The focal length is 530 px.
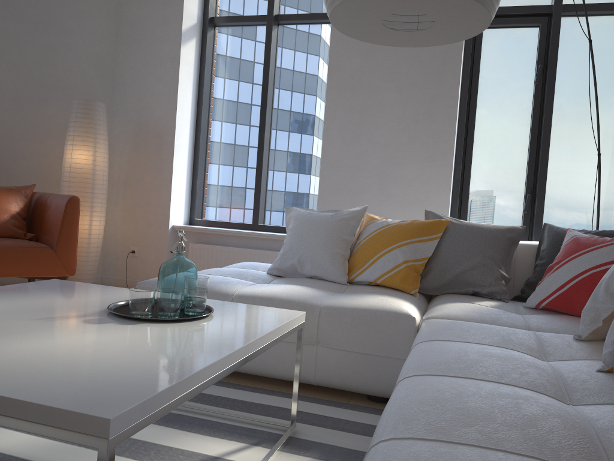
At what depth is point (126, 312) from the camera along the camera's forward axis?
5.41 feet

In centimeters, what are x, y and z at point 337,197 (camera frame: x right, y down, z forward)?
(23, -26, 413)

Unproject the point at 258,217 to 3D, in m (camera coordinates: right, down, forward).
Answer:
(-0.42, -0.11, 4.68)

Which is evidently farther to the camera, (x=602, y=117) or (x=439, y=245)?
(x=602, y=117)

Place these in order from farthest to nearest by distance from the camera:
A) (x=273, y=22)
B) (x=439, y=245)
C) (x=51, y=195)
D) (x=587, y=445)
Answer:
(x=273, y=22) → (x=51, y=195) → (x=439, y=245) → (x=587, y=445)

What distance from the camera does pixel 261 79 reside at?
479cm

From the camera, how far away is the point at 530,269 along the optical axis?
2.85 m

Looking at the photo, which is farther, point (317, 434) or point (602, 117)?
point (602, 117)

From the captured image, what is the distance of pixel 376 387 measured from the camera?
2208 millimetres

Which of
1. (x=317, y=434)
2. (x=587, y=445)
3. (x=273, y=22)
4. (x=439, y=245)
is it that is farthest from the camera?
(x=273, y=22)

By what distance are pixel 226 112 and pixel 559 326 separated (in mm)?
3611

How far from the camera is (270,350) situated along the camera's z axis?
2329mm

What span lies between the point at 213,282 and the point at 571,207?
2942 millimetres

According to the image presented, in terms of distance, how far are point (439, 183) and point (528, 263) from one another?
118 cm

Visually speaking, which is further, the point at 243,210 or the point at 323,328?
the point at 243,210

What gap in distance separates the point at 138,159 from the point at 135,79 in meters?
0.69

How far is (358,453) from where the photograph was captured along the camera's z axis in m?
1.77

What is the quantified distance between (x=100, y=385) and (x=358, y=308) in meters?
1.40

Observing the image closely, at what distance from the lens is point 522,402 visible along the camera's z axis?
3.67ft

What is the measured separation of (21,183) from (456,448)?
4448 millimetres

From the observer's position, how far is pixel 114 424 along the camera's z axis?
864 millimetres

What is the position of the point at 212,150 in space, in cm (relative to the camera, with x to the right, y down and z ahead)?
(-88, -74, 494)

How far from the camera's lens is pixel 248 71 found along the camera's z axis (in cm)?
483
